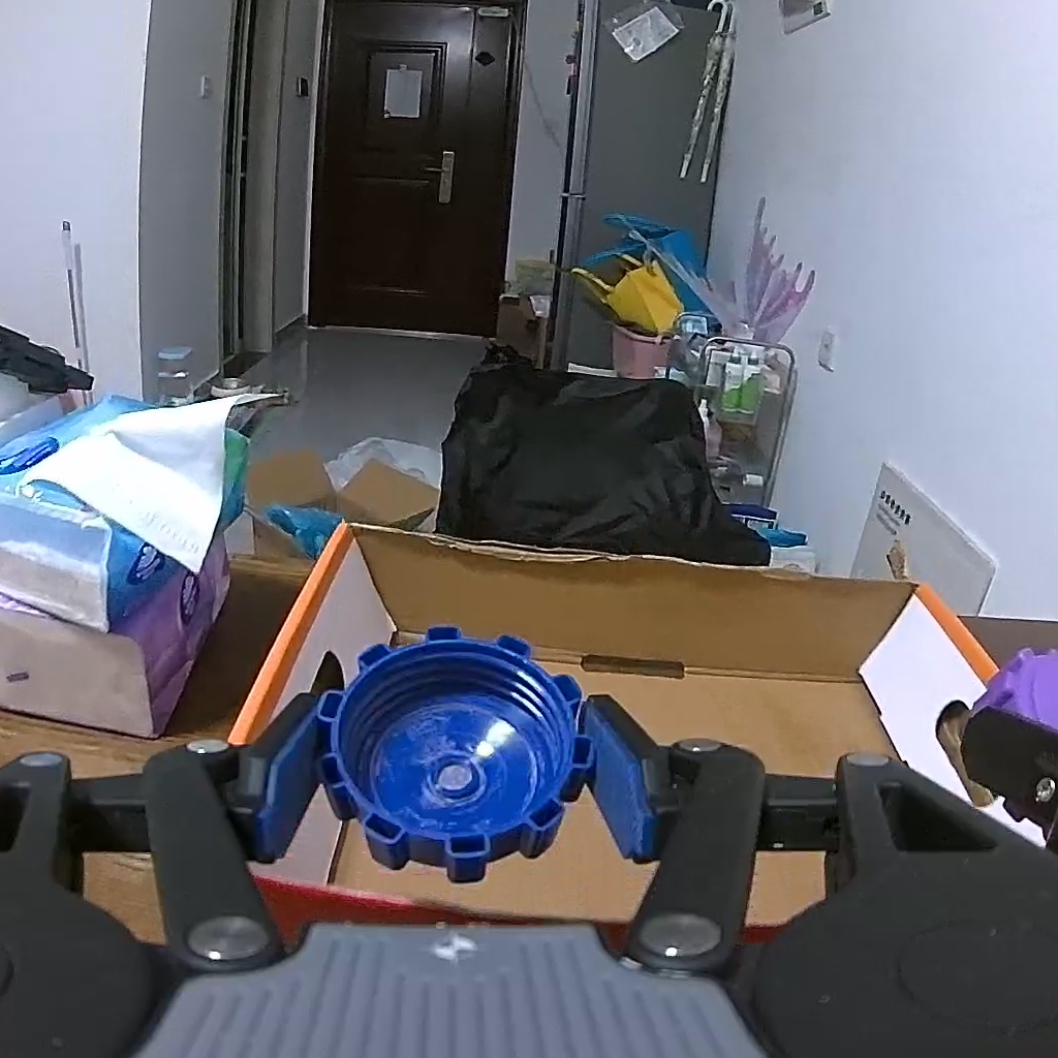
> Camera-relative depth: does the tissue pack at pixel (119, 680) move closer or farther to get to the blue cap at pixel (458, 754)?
Closer.
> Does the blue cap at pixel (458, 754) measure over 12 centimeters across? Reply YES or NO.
NO.
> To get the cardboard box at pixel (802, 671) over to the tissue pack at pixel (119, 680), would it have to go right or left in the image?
Left.
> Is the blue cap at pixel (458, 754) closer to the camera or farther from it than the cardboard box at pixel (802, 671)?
Closer.
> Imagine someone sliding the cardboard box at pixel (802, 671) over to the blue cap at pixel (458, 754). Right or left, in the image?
Left.
